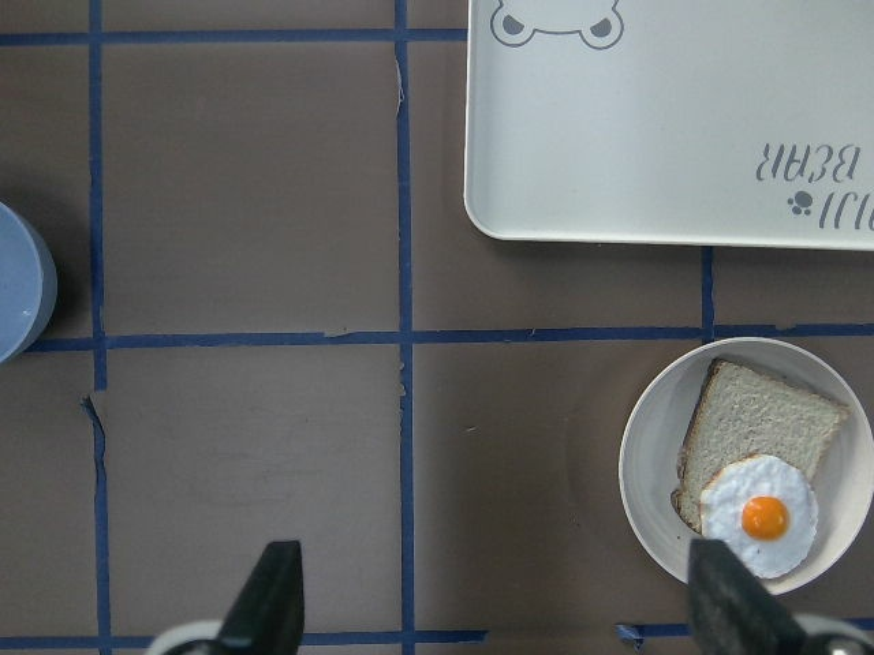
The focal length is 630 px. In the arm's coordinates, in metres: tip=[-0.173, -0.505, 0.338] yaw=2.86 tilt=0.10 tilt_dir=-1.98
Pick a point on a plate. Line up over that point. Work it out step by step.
Plate: pixel (649, 466)
Going straight down, the gripper lands at: (451, 400)
Offset right in the image ≈ 0.155 m
Offset up in the image ≈ -0.052 m
Image right, in the arm's axes = (cos(yaw), sin(yaw)) = (cos(2.86), sin(2.86)) = (-0.961, 0.278)
Image up, in the arm's axes = (-sin(yaw), cos(yaw)) = (-0.278, -0.961)
Move = offset right × image right + offset up × image up = 0.155 × (-0.961, 0.278) + (-0.052) × (-0.278, -0.961) = (-0.134, 0.093) m
Target = tip + move = (-0.173, -0.505) + (-0.134, 0.093) = (-0.307, -0.412) m
Distance to move = √((-0.134)² + 0.093²) = 0.163 m
Lined up before the move (within 0.02 m)? 0.163 ≥ 0.02, so no
